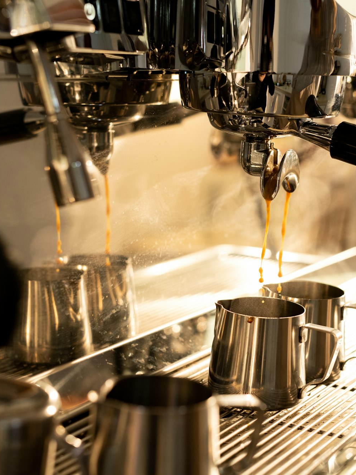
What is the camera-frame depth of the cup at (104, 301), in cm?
59.7
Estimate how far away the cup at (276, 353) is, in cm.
52.1
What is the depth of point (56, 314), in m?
0.538
